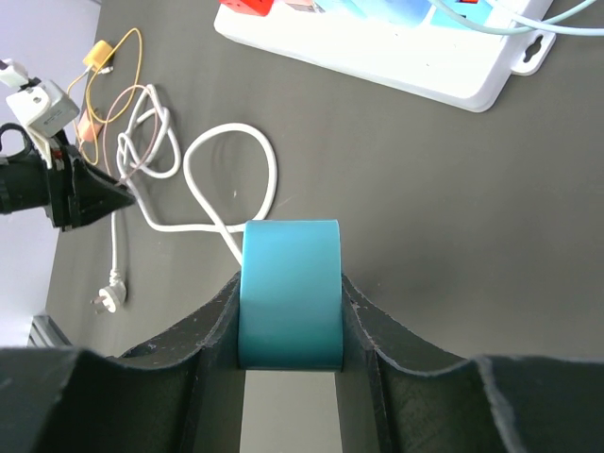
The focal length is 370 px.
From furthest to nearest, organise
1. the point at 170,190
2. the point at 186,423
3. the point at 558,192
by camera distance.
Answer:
the point at 170,190 → the point at 558,192 → the point at 186,423

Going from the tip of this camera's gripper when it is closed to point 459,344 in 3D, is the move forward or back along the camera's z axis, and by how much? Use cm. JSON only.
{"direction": "forward", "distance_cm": 6.2}

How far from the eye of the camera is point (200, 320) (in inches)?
3.73

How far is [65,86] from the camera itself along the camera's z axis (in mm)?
794

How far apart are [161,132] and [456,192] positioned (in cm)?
38.0

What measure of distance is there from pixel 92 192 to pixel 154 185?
0.277 feet

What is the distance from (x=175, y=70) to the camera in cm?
49.4

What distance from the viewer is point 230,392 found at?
0.097 m

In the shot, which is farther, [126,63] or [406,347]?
[126,63]

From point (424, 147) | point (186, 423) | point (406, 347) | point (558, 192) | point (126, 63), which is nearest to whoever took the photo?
point (186, 423)

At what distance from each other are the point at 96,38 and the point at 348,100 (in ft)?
2.363

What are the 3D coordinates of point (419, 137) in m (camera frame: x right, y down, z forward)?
(0.077, -0.061, 0.243)

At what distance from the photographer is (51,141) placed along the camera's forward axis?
368mm

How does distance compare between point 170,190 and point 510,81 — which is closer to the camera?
point 510,81

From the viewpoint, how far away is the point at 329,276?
0.116 metres

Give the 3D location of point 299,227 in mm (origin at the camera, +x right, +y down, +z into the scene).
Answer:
(-1, -1, 123)

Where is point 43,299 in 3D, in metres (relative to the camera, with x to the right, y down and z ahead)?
(-0.588, 0.160, 0.833)

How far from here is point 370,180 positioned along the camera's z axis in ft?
0.869

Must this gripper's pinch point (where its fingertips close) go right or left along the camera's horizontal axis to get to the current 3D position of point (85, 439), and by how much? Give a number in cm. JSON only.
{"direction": "left", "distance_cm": 1.8}

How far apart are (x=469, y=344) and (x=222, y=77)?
14.25 inches

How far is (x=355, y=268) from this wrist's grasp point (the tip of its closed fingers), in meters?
0.123

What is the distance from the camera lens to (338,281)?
11.5cm

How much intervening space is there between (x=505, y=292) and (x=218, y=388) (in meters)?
0.174

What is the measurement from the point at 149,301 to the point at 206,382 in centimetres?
43.6

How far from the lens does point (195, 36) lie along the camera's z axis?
0.467 meters

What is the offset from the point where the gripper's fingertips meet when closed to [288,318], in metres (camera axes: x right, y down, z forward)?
(0.000, 0.006, -0.038)

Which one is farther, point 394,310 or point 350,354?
point 394,310
